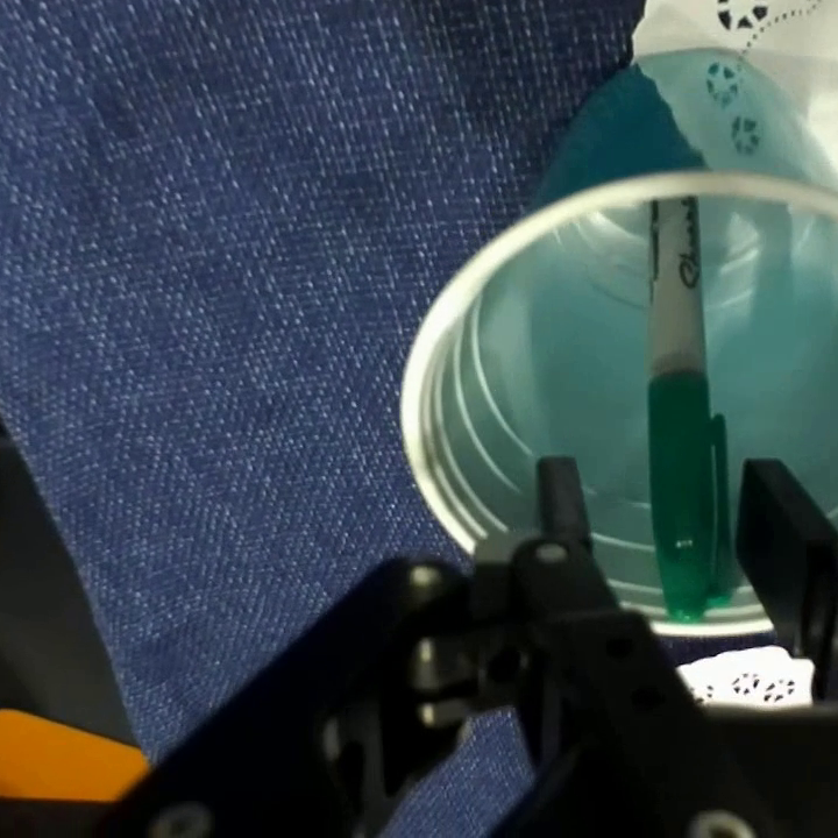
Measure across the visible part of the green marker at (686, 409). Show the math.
Real size ~ 1.2 cm
Endpoints: (648, 411), (709, 408)
Size in pixels = sqrt((709 - 648)**2 + (411 - 408)**2) = 61 px
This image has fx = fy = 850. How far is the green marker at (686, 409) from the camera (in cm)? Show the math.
Depth = focal length * real size / size in pixels = 850 * 1.2 / 61 = 16.7 cm
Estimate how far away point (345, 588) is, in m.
0.349
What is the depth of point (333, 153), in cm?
24.5
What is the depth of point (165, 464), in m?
0.322
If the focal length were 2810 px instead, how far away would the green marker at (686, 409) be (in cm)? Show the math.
Depth = focal length * real size / size in pixels = 2810 * 1.2 / 61 = 55.3 cm
